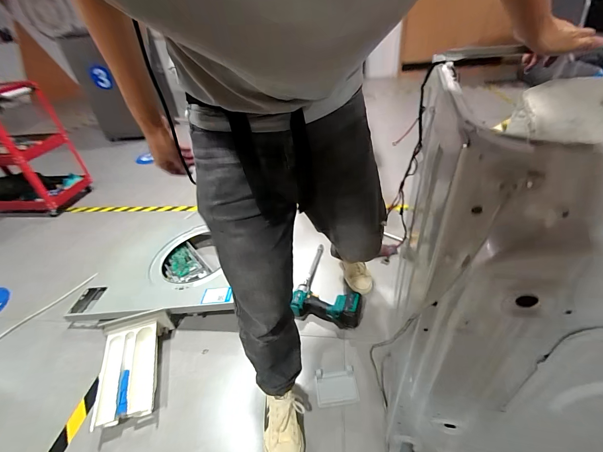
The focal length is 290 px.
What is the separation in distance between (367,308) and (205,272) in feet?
2.214

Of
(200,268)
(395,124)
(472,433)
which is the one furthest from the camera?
(200,268)

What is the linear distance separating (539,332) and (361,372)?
2.134ft

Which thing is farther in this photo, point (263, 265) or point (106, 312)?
point (106, 312)

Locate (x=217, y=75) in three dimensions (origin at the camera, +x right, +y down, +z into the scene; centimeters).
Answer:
(-11.6, -20.8, 39.5)

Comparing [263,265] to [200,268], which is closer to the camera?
[263,265]

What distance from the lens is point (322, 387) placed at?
860 millimetres

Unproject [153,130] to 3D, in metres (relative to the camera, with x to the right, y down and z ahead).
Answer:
(-0.271, -0.174, 0.524)

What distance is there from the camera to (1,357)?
3.289 feet

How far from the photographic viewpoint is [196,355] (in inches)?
38.50

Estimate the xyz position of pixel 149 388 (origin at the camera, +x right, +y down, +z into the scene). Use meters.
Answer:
(-0.455, 0.487, 0.857)

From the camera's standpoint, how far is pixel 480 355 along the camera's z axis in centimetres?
38.1

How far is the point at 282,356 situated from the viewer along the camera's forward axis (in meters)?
0.703

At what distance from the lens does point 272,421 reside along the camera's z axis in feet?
2.469

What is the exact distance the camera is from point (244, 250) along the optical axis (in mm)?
523

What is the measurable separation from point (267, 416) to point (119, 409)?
422 millimetres

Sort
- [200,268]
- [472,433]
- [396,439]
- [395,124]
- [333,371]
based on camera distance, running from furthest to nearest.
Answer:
[200,268], [395,124], [333,371], [396,439], [472,433]

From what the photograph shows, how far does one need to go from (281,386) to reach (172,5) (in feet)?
2.591

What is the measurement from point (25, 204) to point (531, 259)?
218.7 cm

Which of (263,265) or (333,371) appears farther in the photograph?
(333,371)

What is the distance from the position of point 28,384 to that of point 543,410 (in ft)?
4.463

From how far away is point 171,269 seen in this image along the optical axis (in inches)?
49.52

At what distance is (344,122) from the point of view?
53.5cm
